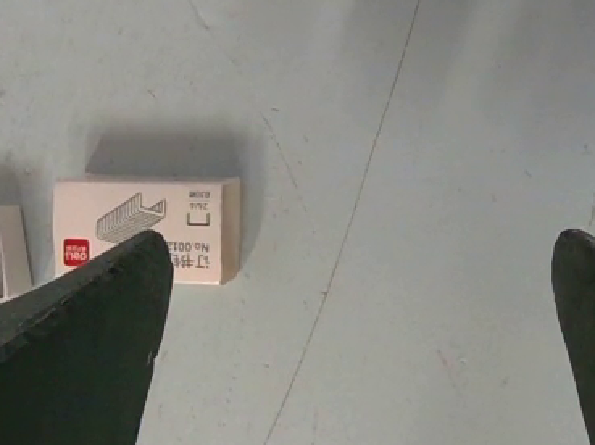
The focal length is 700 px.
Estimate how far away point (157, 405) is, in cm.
21.9
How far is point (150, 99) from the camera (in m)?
0.224
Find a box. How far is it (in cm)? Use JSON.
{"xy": [105, 210], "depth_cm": 20.6}
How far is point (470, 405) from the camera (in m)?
0.205
